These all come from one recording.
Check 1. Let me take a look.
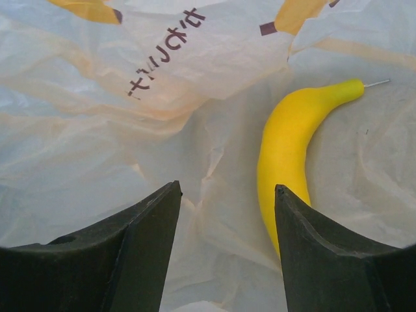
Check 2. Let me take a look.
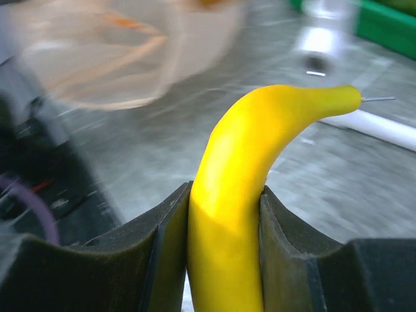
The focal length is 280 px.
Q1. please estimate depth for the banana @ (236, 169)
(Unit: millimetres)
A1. 116 mm

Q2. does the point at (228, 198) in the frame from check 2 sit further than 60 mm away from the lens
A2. yes

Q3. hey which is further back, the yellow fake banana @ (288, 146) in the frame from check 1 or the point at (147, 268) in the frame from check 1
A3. the yellow fake banana @ (288, 146) in the frame from check 1

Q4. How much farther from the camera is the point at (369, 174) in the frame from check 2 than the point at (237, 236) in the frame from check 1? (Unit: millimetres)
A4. 112 mm

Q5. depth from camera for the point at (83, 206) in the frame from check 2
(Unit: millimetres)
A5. 420 mm

